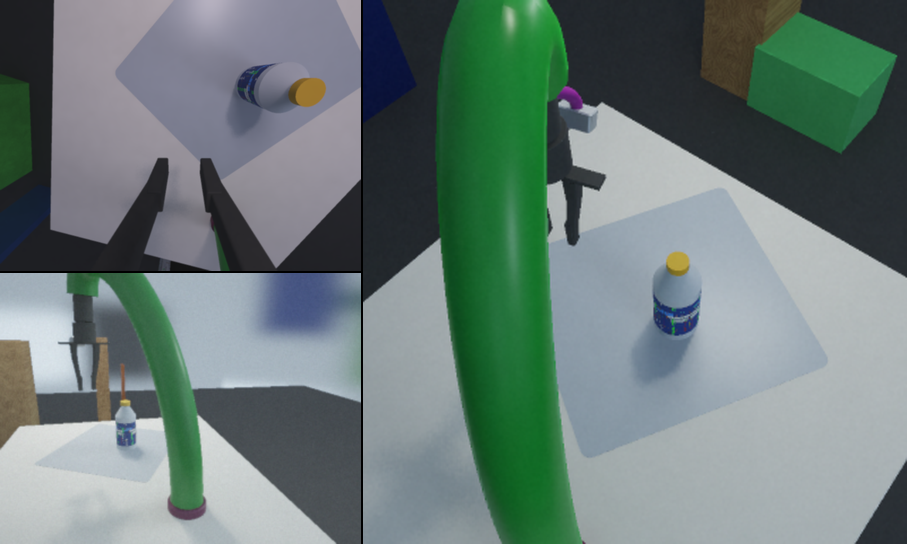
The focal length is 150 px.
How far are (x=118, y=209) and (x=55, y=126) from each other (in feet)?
0.917

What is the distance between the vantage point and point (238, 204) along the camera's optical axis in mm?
430

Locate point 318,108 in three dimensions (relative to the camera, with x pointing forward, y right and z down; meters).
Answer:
(0.325, 0.293, -0.057)

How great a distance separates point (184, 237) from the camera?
1.602 feet

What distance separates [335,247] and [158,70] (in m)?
2.530

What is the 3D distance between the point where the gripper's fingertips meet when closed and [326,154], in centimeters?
41.4

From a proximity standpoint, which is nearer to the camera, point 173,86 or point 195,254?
point 173,86

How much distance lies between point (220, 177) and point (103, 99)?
13.30 inches

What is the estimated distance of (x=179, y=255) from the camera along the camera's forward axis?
1.711 ft

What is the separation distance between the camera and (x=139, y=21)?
283mm

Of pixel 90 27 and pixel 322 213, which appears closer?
pixel 90 27

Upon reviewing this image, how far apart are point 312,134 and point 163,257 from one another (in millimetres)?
583

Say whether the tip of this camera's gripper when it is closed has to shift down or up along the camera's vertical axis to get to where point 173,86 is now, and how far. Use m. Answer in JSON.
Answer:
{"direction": "up", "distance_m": 0.128}

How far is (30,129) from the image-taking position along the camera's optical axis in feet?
4.210

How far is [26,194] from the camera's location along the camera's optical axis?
4.505 ft

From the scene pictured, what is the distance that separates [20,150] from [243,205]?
168.6 cm

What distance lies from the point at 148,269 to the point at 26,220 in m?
1.475

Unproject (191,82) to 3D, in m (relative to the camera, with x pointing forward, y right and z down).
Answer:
(0.316, 0.023, -0.110)

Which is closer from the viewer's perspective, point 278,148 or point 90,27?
point 90,27

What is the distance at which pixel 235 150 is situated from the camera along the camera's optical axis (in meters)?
0.368

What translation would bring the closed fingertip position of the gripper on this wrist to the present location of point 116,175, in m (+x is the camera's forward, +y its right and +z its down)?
(0.280, -0.174, 0.080)

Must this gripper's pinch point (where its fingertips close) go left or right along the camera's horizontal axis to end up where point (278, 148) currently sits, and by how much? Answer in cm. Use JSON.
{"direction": "right", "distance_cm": 22.8}

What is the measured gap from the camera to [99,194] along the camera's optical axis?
1.437ft

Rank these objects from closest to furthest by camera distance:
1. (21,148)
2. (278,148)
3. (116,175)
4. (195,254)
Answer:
(278,148), (116,175), (195,254), (21,148)

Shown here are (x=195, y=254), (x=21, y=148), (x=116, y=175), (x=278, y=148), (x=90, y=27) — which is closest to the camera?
(x=90, y=27)

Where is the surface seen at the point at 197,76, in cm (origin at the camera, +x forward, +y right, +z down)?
(31.2, 3.5, -11.9)

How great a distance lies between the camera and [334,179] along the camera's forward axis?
1.272ft
